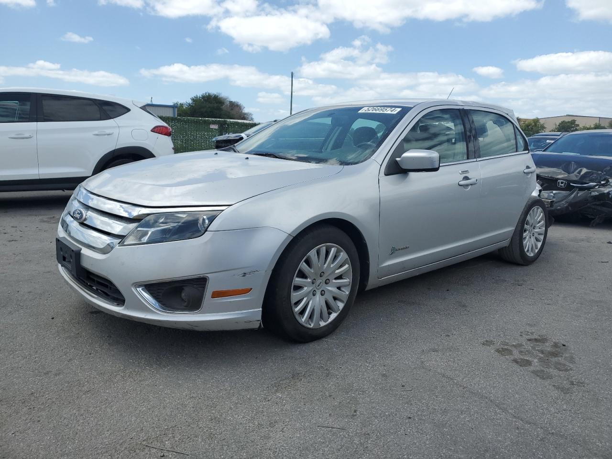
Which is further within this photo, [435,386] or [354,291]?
[354,291]

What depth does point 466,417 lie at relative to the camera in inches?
100

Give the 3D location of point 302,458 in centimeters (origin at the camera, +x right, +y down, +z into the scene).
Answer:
(-1, 94, 221)

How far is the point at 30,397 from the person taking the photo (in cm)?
259

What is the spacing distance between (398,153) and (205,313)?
1823 mm

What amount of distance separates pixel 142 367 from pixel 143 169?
1.31 metres

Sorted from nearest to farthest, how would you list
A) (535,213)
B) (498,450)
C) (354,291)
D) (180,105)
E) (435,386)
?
(498,450)
(435,386)
(354,291)
(535,213)
(180,105)

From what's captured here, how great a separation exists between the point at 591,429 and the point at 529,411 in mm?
269

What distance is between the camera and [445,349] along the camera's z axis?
131 inches

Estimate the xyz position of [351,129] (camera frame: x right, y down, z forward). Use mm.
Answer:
(344, -762, 4094)

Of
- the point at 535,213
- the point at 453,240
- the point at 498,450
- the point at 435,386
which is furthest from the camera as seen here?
the point at 535,213

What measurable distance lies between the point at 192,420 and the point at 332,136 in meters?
2.39

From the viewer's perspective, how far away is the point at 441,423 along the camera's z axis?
2.49 m

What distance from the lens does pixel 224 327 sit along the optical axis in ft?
9.77

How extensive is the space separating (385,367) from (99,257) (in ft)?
5.59

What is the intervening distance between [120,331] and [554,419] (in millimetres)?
2500

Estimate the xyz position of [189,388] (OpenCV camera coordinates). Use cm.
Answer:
(-59, 81, 275)

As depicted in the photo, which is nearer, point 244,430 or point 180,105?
point 244,430

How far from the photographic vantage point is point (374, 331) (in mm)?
3584

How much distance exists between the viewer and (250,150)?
4281mm

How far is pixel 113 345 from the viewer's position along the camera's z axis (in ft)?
10.4

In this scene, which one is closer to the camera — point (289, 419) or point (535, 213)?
point (289, 419)

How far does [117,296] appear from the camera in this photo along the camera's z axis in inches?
116
